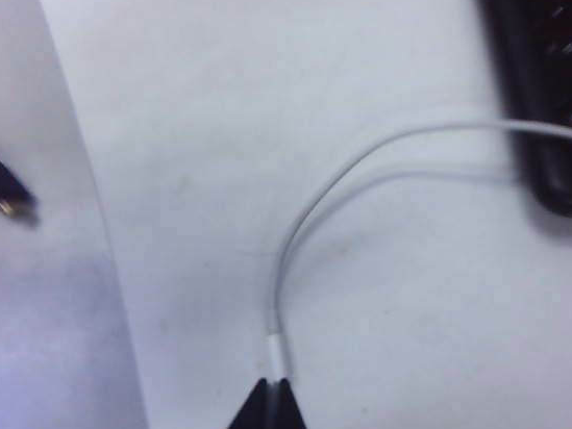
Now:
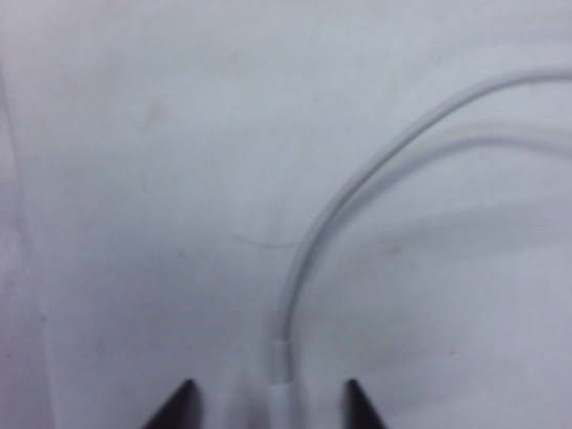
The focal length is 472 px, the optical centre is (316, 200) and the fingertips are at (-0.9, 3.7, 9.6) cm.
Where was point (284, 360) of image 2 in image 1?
[276, 321]
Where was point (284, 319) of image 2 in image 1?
[274, 296]
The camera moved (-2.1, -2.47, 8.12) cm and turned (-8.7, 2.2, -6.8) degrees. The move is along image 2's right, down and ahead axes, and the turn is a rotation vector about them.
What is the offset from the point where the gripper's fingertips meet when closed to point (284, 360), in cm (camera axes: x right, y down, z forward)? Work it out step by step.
Same point in image 1: (276, 321)
Lens distortion: small
With the camera's turn undone = (276, 321) rotated by (8.7, -2.2, 6.8) degrees = (249, 241)
Shift in y = 241 - 360 = -119 px
Pixels from centre = 241 - 200 = 41 px
Depth = (focal length * move down - pixels from centre * move ahead) / shift = (472 * (-2.47) - 41 * 8.12) / (-119) = (-1165.84 - 332.92) / (-119) = -1498.76 / (-119) = 12.6 cm
Right of the camera = (x - centre x) * depth / focal length = (284 - 316) * 12.6 / 472 = -0.9 cm
Down from the camera = (y - centre y) * depth / focal length = (360 - 200) * 12.6 / 472 = 4.3 cm
Offset = (right, down, depth) - fingertips = (-0.9, 4.3, 12.6) - (-0.9, 3.7, 9.6) = (0.0, 0.6, 3.0) cm
Between the fingers? no
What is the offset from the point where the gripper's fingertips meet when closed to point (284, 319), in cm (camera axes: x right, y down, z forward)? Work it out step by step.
Same point in image 1: (274, 296)
Lens distortion: small
With the camera's turn undone = (274, 296) rotated by (8.7, -2.2, 6.8) degrees = (250, 217)
Shift in y = 217 - 319 = -102 px
Pixels from centre = 217 - 200 = 17 px
Depth = (focal length * move down - pixels from centre * move ahead) / shift = (472 * (-2.47) - 17 * 8.12) / (-102) = (-1165.84 - 138.04) / (-102) = -1303.88 / (-102) = 12.8 cm
Right of the camera = (x - centre x) * depth / focal length = (284 - 316) * 12.8 / 472 = -0.9 cm
Down from the camera = (y - centre y) * depth / focal length = (319 - 200) * 12.8 / 472 = 3.2 cm
Offset = (right, down, depth) - fingertips = (-0.9, 3.2, 12.8) - (-0.9, 3.7, 9.6) = (0.0, -0.5, 3.2) cm
Between the fingers? no
